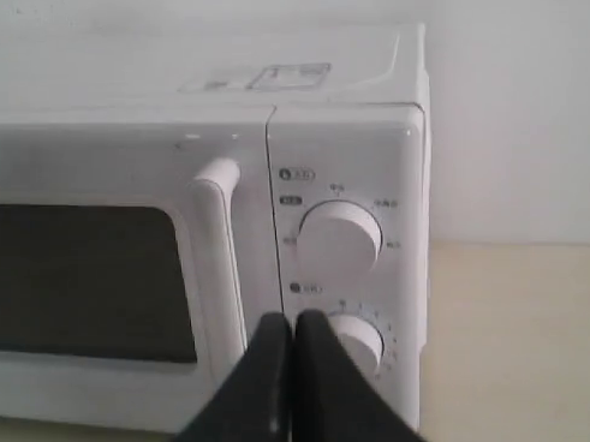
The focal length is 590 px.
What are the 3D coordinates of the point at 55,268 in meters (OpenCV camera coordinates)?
(-0.154, 0.030, 0.386)

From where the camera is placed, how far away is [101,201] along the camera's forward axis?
1.140 feet

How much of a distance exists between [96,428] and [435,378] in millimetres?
271

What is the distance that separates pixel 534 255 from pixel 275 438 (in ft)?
2.056

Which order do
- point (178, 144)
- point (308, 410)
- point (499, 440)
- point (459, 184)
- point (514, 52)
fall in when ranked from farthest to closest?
point (459, 184)
point (514, 52)
point (499, 440)
point (178, 144)
point (308, 410)

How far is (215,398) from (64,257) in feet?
1.061

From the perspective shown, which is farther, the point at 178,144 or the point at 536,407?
the point at 536,407

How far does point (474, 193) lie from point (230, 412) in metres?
0.610

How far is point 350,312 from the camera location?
34.9cm

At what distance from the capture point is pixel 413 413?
387mm

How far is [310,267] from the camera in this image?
12.67 inches

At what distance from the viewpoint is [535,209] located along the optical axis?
0.647m

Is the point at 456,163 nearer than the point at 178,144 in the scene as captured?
No

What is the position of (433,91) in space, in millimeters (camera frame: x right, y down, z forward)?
(142, -133, 604)

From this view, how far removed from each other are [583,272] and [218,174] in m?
0.460

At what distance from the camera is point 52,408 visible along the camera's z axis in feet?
1.462

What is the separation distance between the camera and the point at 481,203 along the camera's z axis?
65.6cm

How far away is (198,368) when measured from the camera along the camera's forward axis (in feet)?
1.292

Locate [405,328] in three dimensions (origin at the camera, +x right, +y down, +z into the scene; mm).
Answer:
(64, 62, 348)

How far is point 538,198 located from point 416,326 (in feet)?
1.165

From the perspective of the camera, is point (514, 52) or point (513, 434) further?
point (514, 52)

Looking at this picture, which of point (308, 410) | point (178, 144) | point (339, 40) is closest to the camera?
point (308, 410)

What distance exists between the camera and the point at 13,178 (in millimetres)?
353
